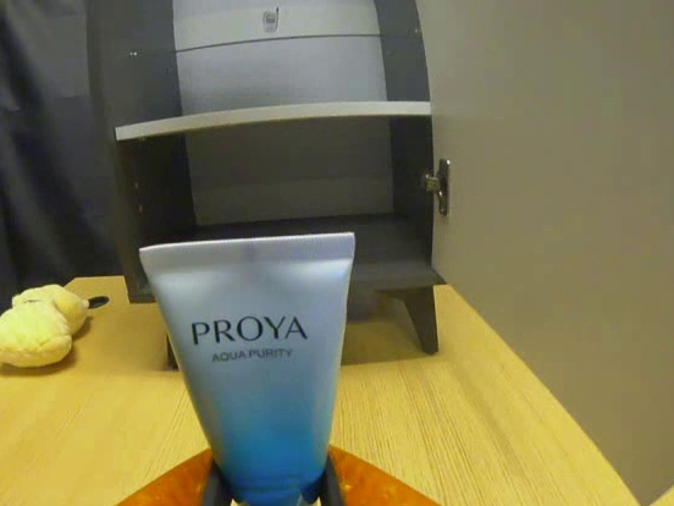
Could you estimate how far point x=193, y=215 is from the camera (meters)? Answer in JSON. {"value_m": 0.61}
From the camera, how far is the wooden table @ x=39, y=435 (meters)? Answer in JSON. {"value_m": 0.29}
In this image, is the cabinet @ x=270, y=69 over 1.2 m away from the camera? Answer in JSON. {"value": false}
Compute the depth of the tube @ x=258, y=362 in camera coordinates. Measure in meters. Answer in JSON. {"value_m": 0.09}
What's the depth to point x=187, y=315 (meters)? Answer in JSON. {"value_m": 0.08}
